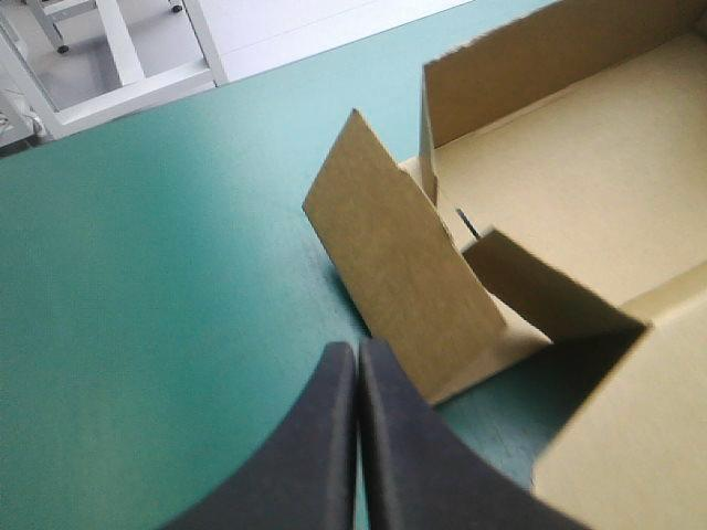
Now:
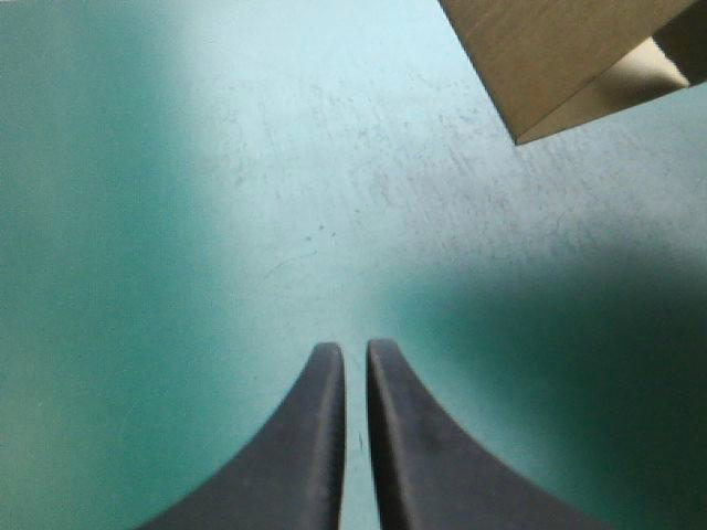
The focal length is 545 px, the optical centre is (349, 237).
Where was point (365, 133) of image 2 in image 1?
hidden
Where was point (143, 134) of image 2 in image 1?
[141, 317]
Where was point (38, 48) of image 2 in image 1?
[26, 219]
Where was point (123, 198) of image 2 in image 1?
[131, 411]
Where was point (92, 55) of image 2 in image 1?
[79, 218]
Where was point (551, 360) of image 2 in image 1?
out of view
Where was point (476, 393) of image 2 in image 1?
out of view
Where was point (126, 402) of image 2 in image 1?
out of view
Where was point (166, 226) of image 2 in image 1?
[178, 444]
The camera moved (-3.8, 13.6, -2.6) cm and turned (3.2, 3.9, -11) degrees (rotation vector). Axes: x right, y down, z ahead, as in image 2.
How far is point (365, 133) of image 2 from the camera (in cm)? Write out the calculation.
Match in image 1: hidden, so can't triangulate
Estimated depth ≈ 45.3 cm
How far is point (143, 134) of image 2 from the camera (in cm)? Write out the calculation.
Match in image 1: (141, 317)
Lens distortion: small
Without the rotation = (141, 317) rotated by (-3.2, -3.9, 11) degrees = (81, 305)
Disparity in y = 305 − 134 = 171 px
Pixels from centre = 305 − 237 = 68 px
Depth = (focal length × move down − pixels from centre × move ahead) / disparity = (545 × 13.6 − 68 × (-2.6)) / 171 = (7412 − (-176.8)) / 171 = 7588.8 / 171 = 44.4 cm
